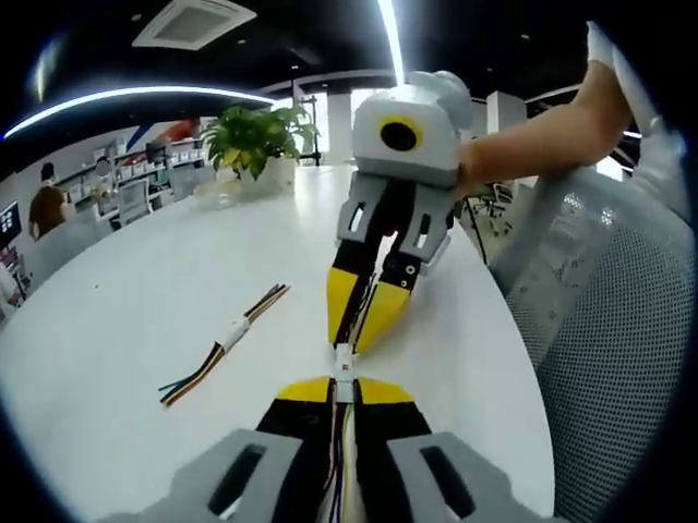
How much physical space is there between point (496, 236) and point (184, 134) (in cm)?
699.7

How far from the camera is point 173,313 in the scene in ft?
0.616

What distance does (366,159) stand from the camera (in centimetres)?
15.1

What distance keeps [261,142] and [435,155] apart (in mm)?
621

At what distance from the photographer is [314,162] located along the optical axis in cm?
216.1

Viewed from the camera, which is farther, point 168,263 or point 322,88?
point 322,88

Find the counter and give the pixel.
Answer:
(131, 316)

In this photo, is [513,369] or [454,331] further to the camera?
[454,331]

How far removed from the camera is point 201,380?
0.126 metres

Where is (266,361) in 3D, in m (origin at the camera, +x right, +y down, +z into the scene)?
(-0.057, 0.064, 0.148)

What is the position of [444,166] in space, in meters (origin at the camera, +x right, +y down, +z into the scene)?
(0.064, -0.069, 0.130)

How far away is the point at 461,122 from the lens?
11.9 cm

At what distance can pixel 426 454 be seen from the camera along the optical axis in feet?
0.166

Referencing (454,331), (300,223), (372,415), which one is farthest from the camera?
(300,223)

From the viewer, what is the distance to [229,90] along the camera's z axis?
11.348ft

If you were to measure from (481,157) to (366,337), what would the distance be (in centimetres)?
21.2

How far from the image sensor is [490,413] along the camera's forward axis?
0.101 meters

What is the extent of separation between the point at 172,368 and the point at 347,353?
0.139m
